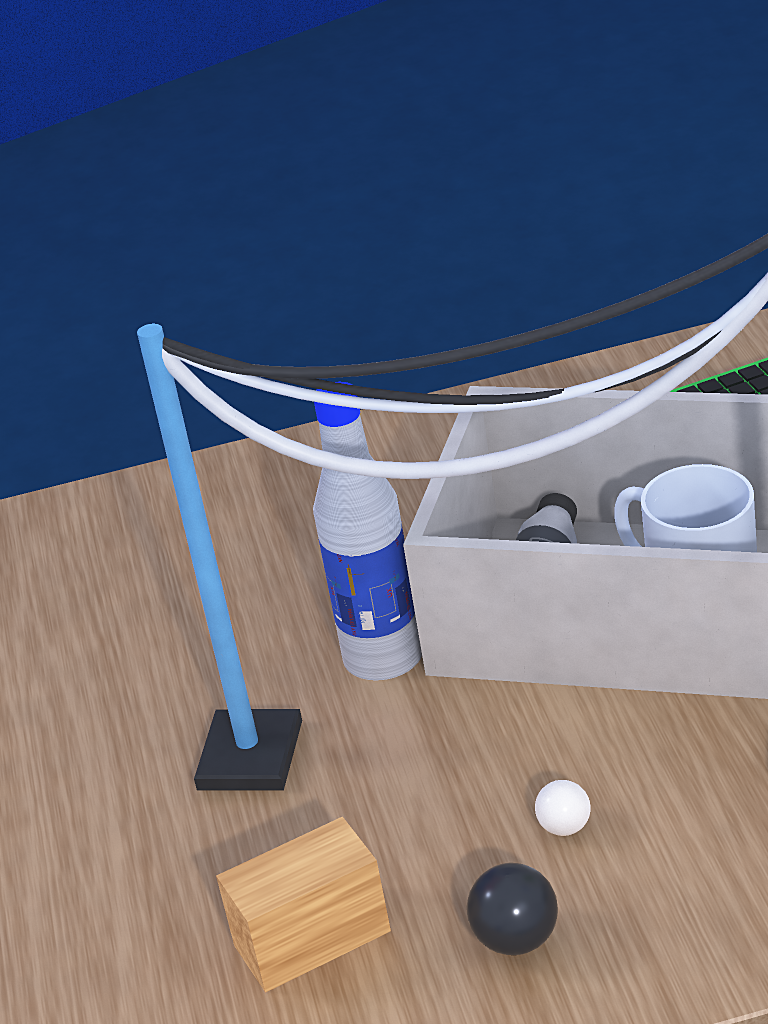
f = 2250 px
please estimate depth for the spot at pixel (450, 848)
1.49 meters
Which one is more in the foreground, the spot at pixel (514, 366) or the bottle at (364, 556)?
the bottle at (364, 556)
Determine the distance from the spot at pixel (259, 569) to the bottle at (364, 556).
0.21 meters
